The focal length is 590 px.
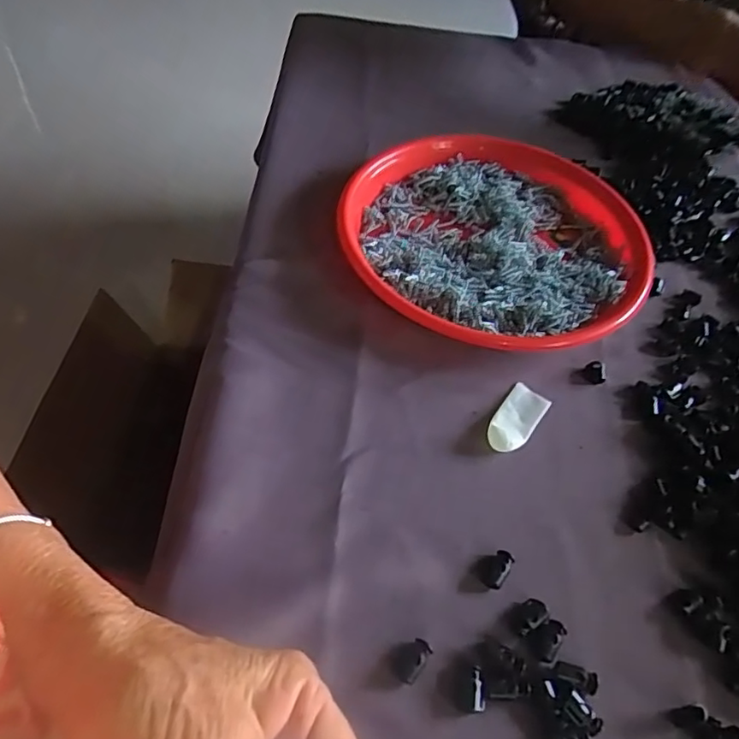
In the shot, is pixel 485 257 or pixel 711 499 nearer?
pixel 711 499

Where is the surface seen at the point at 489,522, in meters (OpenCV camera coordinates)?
(0.069, 0.087, 0.338)

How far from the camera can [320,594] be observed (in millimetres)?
308

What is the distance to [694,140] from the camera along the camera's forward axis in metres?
0.576

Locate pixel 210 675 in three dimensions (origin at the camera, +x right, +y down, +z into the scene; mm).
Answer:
(-56, 107, 207)

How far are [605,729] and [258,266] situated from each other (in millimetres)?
353

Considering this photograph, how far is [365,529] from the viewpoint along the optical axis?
0.331 metres

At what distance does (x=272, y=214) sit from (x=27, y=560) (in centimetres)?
34.4

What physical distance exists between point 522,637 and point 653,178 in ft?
1.375

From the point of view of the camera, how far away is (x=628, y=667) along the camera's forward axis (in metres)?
0.300

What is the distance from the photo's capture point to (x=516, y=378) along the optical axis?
40.0 cm

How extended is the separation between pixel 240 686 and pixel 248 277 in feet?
0.948

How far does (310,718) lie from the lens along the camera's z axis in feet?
0.705

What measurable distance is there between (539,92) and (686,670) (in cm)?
55.4

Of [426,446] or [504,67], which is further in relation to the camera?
[504,67]

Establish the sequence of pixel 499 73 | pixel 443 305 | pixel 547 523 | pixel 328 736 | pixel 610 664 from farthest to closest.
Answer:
pixel 499 73, pixel 443 305, pixel 547 523, pixel 610 664, pixel 328 736

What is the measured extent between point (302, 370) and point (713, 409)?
0.901 ft

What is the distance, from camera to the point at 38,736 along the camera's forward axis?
0.232 metres

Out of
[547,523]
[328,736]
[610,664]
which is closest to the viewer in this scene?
[328,736]

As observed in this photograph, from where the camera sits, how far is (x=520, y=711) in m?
0.282

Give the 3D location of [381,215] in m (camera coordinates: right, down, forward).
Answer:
(0.010, -0.126, 0.486)

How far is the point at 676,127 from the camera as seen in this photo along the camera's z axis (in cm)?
58.7

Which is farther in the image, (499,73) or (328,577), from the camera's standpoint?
(499,73)
